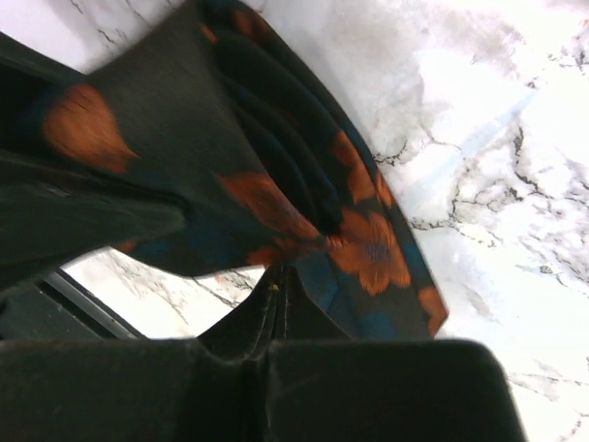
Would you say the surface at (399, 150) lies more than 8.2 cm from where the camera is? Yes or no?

Yes

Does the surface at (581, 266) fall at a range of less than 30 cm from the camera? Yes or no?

Yes

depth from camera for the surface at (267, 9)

Approximately 14.7 cm

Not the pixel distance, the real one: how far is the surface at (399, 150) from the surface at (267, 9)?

Approximately 7.6 cm

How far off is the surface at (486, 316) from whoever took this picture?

Approximately 17.6 cm

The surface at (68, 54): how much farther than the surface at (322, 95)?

Approximately 3.5 cm

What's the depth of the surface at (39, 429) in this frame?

Approximately 3.0 cm

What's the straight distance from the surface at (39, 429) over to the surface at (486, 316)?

Approximately 18.5 cm

